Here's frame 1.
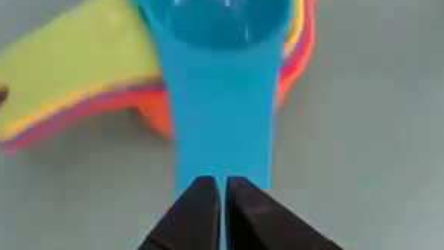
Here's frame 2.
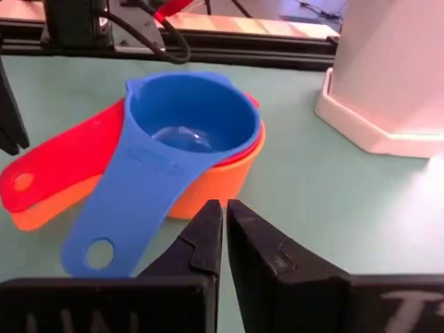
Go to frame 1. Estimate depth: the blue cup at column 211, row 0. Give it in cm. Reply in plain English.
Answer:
20.7 centimetres, roughly.
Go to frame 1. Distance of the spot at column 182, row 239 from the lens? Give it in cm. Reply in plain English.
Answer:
Around 7.4 centimetres.
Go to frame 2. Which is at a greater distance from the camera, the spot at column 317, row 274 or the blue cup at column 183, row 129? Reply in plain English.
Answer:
Farther: the blue cup at column 183, row 129
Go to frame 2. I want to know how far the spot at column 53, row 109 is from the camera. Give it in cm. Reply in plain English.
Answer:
Approximately 22.4 centimetres.
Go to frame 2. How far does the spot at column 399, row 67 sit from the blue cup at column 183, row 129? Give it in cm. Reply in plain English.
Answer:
They're about 16.5 centimetres apart.
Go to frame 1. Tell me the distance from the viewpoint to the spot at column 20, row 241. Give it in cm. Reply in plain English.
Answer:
I'd estimate 20.1 centimetres.
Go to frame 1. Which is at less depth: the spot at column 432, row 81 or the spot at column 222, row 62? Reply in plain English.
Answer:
The spot at column 222, row 62 is nearer the lens.
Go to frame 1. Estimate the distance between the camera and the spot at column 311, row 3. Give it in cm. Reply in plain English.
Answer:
It's 21.5 centimetres away.
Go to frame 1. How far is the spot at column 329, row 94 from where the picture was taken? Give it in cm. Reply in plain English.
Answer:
Close to 25.2 centimetres.
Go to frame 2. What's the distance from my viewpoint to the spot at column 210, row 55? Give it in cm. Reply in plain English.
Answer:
The depth is 31.7 centimetres.
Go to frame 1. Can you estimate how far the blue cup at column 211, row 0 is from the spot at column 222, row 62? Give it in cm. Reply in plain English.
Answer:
Looks like 4.3 centimetres.
